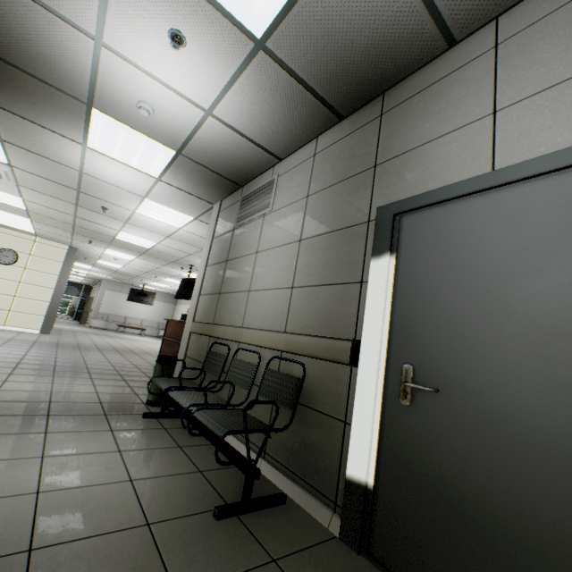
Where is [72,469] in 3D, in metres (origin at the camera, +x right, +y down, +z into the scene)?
(-1.47, 1.26, 1.97)

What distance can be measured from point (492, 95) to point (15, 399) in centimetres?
504

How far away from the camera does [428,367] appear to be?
5.20ft

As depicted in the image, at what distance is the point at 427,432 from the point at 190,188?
459 centimetres

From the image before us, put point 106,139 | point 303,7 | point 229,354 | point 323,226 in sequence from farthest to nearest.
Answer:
point 106,139
point 229,354
point 323,226
point 303,7

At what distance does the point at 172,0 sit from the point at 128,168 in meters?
2.90

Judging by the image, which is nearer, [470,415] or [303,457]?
[470,415]

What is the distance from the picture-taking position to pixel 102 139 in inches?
149

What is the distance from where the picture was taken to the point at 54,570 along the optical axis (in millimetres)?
1197

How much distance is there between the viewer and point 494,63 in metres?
1.75

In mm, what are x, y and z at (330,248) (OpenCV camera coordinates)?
(385, -322, 2486)

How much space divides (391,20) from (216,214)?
11.8ft

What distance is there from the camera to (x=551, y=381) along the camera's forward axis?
3.91 ft

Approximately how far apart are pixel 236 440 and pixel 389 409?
175 centimetres

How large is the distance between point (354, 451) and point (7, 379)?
15.2ft

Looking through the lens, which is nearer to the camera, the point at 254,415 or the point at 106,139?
the point at 254,415

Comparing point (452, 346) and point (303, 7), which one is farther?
point (303, 7)

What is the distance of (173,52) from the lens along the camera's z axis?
94.7 inches

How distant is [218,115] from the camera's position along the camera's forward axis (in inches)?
119

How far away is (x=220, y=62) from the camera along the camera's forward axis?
7.94 feet

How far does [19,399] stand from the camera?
3.16 metres

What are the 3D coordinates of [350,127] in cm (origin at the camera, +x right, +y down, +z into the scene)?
(61, -150, 270)

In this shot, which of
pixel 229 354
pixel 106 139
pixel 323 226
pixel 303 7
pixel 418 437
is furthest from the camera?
pixel 106 139
